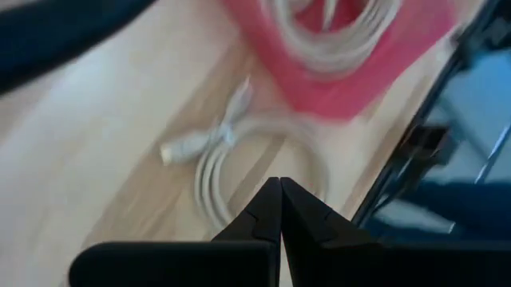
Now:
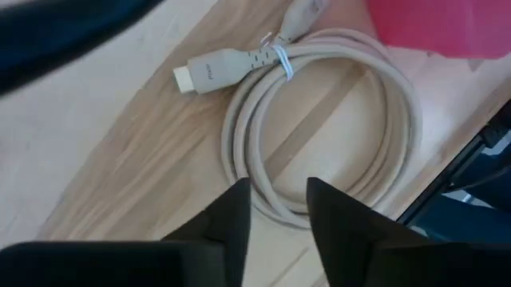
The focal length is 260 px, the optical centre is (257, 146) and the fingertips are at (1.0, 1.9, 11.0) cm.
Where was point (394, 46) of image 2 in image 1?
[305, 116]
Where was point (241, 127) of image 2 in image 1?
[206, 177]
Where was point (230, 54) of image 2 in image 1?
[193, 135]
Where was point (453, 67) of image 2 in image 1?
[351, 124]
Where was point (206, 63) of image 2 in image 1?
[179, 143]
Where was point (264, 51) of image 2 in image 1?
[215, 129]
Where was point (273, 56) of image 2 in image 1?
[221, 132]
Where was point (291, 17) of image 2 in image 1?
[232, 104]
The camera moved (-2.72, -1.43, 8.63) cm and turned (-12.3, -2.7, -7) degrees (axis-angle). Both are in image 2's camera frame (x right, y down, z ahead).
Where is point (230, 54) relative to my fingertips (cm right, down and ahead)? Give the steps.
In image 1: (193, 135)
Lens distortion: small
Corrected for the turn = (193, 135) rotated by (12.3, 2.7, 7) degrees = (209, 71)
Shift in x = 209 - 230 = -21 px
Pixels from centre = 209 - 257 = -48 px
Depth = (focal length * move right - pixels from centre * move ahead) / shift = (260 * (-2.72) - (-48) * 8.63) / (-21) = (-707.2 - (-414.24)) / (-21) = -292.96 / (-21) = 14.0 cm
Right of the camera = (x - centre x) * depth / focal length = (230 - 257) * 14.0 / 260 = -1.5 cm
Down from the camera = (y - centre y) * depth / focal length = (54 - 146) * 14.0 / 260 = -5.0 cm
From the fingertips = (right, down, depth) - fingertips = (-1.5, -5.0, 14.0) - (1.0, 1.9, 11.0) = (-2.5, -6.9, 3.0) cm
Would the fingertips close on that exact spot? no
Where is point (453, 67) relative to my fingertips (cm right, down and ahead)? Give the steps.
In image 1: (351, 124)
Lens distortion: small
Corrected for the turn = (351, 124) rotated by (12.3, 2.7, 7) degrees = (375, 78)
Shift in x = 375 - 453 = -78 px
Pixels from centre = 375 - 257 = 118 px
Depth = (focal length * move right - pixels from centre * move ahead) / shift = (260 * (-2.72) - 118 * 8.63) / (-78) = (-707.2 - 1018.34) / (-78) = -1725.54 / (-78) = 22.1 cm
Right of the camera ≈ 16.9 cm
Down from the camera ≈ -6.9 cm
From the fingertips = (right, down, depth) - fingertips = (16.9, -6.9, 22.1) - (1.0, 1.9, 11.0) = (15.9, -8.8, 11.1) cm
Would the fingertips close on that exact spot? no
